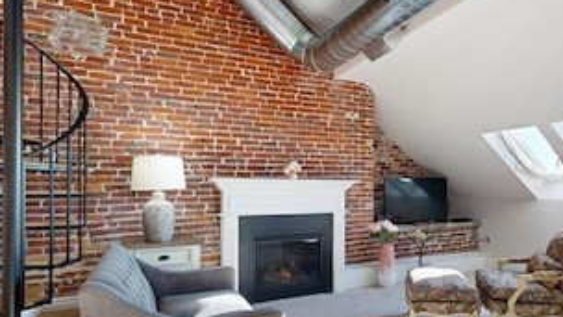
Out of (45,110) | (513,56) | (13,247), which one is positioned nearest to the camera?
(13,247)

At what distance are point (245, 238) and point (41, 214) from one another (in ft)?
5.75

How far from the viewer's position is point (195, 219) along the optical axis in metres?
4.58

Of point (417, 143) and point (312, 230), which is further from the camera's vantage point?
point (417, 143)

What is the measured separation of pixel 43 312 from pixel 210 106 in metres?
2.30

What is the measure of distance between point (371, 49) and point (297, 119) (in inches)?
58.2

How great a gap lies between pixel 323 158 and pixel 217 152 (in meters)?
1.22

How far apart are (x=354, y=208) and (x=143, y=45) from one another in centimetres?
284

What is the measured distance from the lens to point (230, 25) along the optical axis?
16.0 ft

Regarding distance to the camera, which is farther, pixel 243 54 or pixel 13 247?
pixel 243 54

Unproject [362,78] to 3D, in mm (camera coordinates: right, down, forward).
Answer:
(1023, -947, 5175)

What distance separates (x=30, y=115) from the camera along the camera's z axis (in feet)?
13.9

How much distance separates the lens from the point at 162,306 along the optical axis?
2974mm

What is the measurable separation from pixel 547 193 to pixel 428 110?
204 centimetres

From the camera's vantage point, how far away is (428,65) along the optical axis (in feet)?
14.0

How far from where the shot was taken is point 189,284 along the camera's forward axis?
3.30 m

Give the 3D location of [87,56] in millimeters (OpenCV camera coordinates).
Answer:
(-1658, -891, 4414)

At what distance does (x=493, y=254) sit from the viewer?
227 inches

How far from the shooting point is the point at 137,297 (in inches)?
98.1

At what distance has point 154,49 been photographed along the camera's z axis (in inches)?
181

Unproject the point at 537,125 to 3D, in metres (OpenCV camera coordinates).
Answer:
(2.75, -0.36, 4.16)

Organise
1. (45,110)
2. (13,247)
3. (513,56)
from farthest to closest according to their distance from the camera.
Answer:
(45,110) > (513,56) > (13,247)

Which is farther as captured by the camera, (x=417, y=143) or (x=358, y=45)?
(x=417, y=143)
